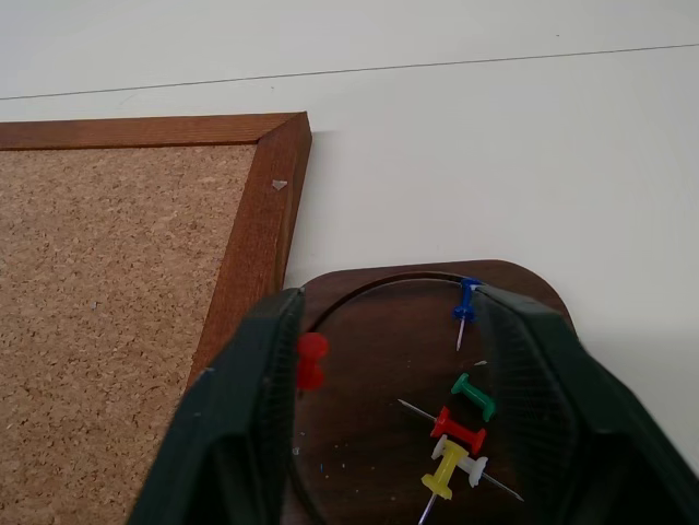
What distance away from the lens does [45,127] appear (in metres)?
0.214

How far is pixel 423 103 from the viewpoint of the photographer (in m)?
0.222

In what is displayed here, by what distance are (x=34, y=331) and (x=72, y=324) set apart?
1.4 cm

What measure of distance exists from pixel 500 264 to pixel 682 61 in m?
0.173

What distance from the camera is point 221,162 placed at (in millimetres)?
189

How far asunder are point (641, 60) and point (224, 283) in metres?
0.240

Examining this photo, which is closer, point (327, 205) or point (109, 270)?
point (109, 270)

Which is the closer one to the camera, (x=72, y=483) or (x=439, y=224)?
(x=72, y=483)

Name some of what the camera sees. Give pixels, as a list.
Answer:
- tray (524, 288)

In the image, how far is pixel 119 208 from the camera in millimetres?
179

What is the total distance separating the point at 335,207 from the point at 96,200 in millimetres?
103

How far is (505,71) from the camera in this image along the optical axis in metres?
0.230

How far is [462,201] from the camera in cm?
18.3

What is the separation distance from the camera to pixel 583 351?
0.223 ft

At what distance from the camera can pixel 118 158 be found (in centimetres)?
19.7

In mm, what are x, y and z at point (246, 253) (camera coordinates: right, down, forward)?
(-36, -3, 157)

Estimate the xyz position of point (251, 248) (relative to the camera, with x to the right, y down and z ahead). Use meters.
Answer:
(-0.034, -0.005, 0.158)

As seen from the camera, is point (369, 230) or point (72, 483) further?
point (369, 230)
